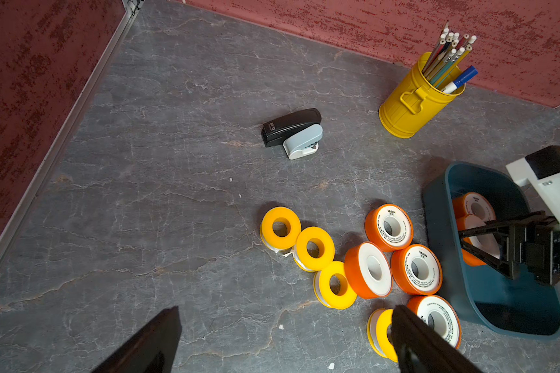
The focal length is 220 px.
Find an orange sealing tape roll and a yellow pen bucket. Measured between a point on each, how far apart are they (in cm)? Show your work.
Orange sealing tape roll: at (389, 229), depth ~ 37.9 cm
Yellow pen bucket: at (415, 102), depth ~ 38.8 cm
Difference across the image ~ 21.6 cm
Depth difference = 38.8 - 37.9 = 0.9 cm
Distance = sqrt(difference across the image**2 + depth difference**2) = sqrt(21.6**2 + 0.9**2) = 21.6 cm
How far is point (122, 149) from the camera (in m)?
0.330
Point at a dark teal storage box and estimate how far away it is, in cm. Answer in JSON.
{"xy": [517, 306], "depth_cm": 35.7}
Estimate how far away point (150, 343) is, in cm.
7.6
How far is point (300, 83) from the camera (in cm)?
45.7
